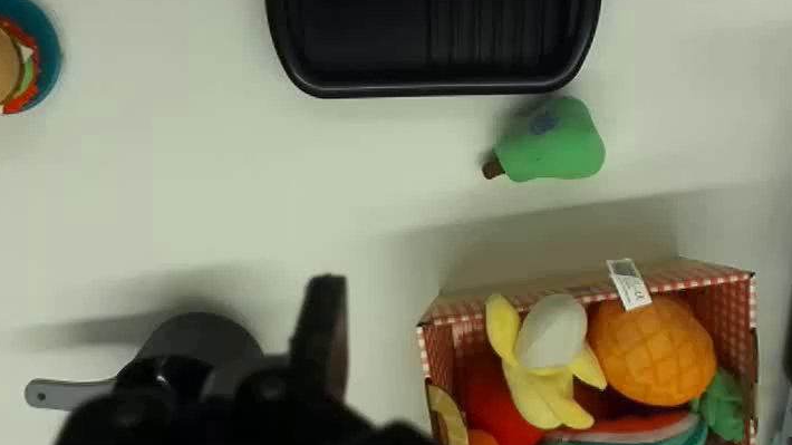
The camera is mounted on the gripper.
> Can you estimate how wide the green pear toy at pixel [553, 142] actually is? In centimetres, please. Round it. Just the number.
9
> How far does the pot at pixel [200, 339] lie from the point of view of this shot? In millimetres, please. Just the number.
656
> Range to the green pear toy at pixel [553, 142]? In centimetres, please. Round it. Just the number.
64
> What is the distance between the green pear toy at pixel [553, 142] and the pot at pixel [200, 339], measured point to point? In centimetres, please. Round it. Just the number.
32
